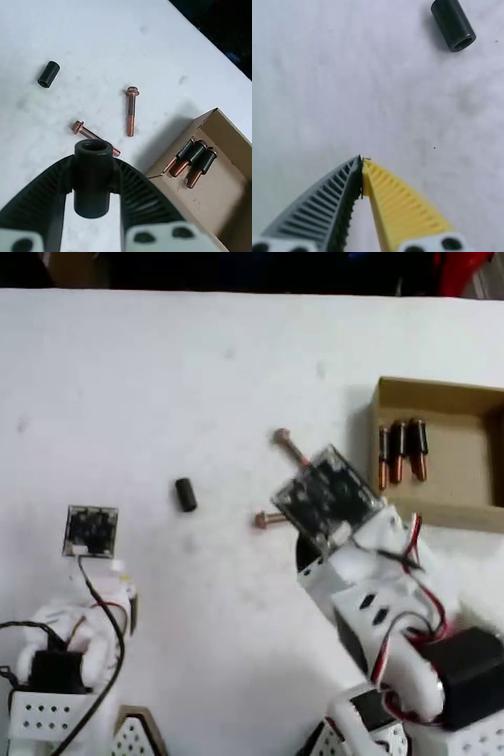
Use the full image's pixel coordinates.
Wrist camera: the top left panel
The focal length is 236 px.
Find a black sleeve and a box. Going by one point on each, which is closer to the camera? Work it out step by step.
Black sleeve: pixel (93, 176), depth ≈ 11.4 cm
Box: pixel (225, 158), depth ≈ 37.0 cm
Depths: 11.4 < 37.0
Closer to the camera: black sleeve
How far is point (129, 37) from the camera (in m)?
0.395
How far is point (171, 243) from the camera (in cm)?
7.1
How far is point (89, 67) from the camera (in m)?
0.355
